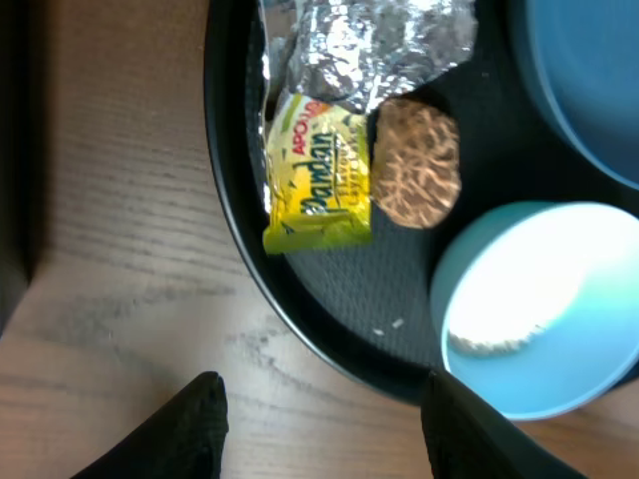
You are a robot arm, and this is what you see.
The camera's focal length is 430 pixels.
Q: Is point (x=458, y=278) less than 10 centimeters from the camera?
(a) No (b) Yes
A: a
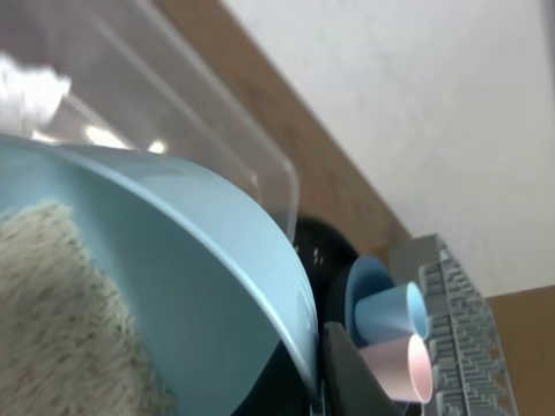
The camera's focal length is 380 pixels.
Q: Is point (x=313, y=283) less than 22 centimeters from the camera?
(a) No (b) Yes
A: a
